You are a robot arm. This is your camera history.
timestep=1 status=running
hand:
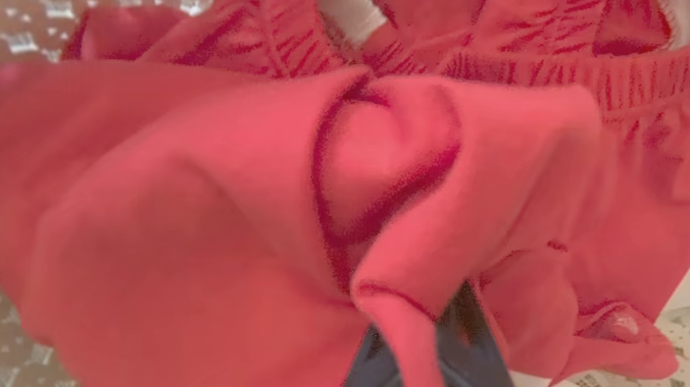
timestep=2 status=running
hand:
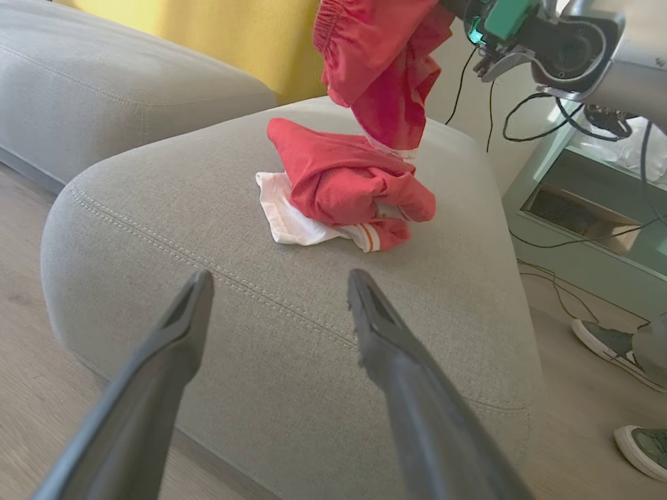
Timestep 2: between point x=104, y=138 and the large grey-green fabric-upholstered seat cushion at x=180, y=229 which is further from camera Point x=104, y=138.
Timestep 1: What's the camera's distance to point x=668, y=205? ~16.3 cm.
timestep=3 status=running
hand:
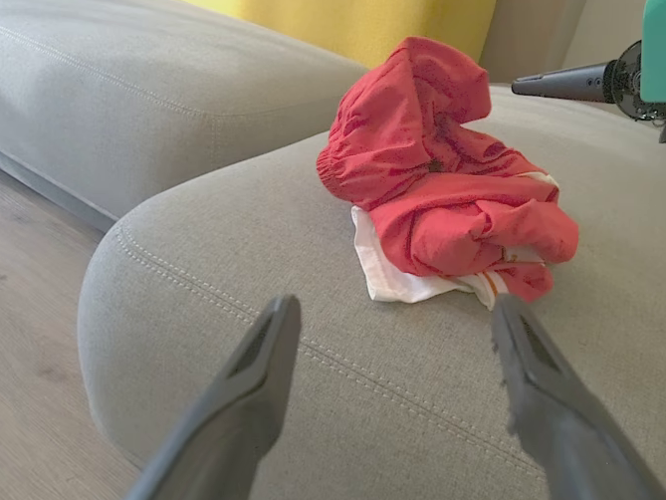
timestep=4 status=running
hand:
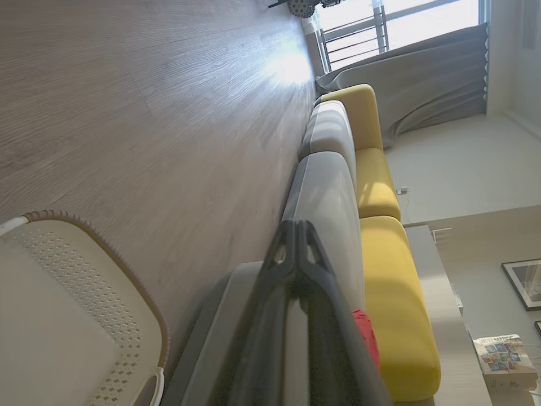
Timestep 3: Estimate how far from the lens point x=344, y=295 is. ~35.8 cm.
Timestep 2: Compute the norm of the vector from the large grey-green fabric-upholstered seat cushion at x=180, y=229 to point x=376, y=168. ~19.1 cm.
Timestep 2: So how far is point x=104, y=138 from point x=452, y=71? ~124.9 cm.
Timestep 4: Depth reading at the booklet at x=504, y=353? ~140.9 cm.
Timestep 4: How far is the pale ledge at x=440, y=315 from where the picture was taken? ~154.9 cm.
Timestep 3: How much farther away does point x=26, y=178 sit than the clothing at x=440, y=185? ~59.7 cm.
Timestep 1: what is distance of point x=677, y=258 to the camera ~16.9 cm.
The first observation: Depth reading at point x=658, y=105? ~14.6 cm.
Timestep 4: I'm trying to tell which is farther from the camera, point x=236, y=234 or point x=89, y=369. Point x=236, y=234.
